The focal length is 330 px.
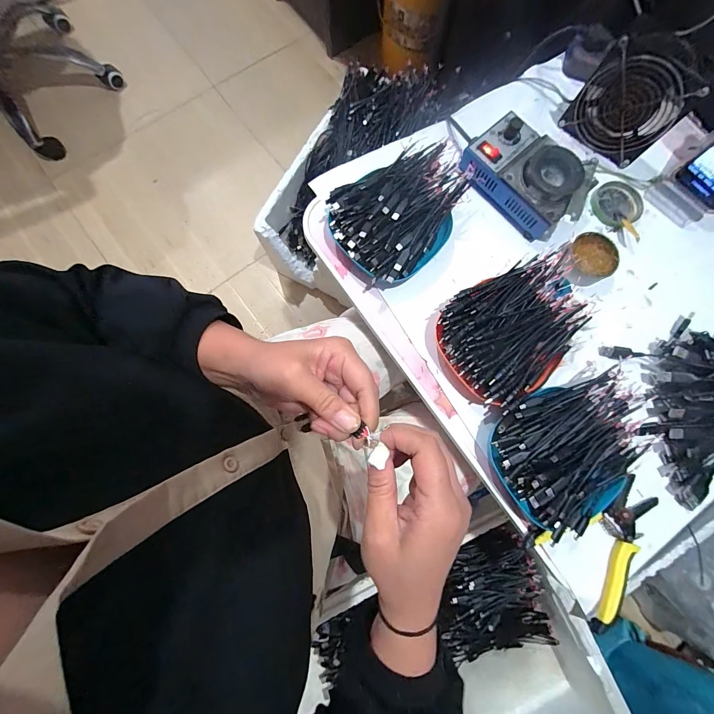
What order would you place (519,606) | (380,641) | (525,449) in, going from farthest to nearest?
(519,606) > (525,449) > (380,641)

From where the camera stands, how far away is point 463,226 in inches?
17.45

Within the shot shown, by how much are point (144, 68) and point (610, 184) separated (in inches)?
58.37

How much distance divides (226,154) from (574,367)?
45.59 inches

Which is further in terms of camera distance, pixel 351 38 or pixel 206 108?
pixel 351 38

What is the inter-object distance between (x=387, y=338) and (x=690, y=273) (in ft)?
1.416

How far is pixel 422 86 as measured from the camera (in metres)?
0.731

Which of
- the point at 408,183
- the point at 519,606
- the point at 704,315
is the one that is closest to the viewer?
the point at 408,183

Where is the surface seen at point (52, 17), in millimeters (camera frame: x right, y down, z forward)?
(-944, -1053, 1010)

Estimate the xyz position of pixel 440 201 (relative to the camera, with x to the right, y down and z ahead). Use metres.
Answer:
(0.102, -0.191, 0.400)

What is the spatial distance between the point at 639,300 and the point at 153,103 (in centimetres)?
149.5

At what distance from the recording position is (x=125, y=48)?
3.631ft

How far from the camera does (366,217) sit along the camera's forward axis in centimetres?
37.0

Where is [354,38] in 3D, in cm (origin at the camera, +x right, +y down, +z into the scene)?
(-0.8, -119.0, 121.7)

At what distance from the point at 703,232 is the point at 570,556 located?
0.482 m

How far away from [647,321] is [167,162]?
1.303 metres

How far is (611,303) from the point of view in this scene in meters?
0.432

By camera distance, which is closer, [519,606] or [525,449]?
[525,449]

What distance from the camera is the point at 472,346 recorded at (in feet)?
1.173

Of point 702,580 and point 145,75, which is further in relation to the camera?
point 145,75

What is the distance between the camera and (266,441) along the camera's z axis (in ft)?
0.928

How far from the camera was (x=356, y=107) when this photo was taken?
2.486 feet

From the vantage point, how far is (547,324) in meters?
0.377
